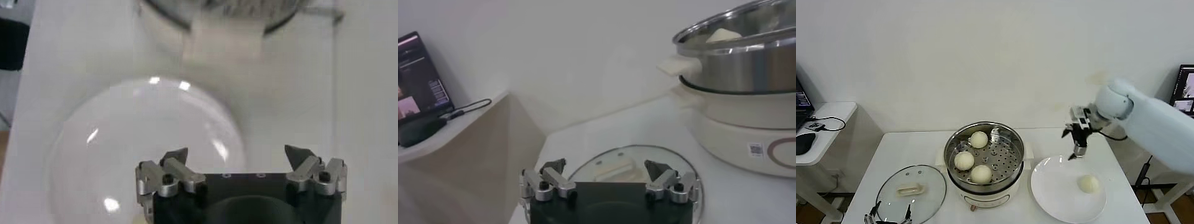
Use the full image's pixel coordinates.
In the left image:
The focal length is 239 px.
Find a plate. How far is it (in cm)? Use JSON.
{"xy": [88, 162], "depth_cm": 38.0}
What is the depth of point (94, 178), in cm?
38.2
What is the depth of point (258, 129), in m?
0.469
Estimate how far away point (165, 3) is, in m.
0.290
